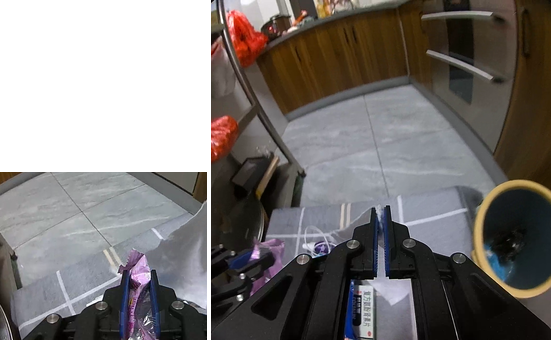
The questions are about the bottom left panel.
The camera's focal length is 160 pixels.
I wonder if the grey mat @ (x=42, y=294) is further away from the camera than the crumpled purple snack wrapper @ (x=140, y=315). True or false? True.
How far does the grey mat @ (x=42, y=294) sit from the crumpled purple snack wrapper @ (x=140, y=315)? Approximately 10.1 inches.
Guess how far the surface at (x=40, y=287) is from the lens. Approximately 12.6 inches.
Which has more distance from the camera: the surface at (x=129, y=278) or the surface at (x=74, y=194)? The surface at (x=74, y=194).
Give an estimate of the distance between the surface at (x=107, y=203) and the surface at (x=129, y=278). Approximately 29.9 inches.
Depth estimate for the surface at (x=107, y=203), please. Approximately 32.1 inches.
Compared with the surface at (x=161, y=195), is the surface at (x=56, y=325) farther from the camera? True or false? False.
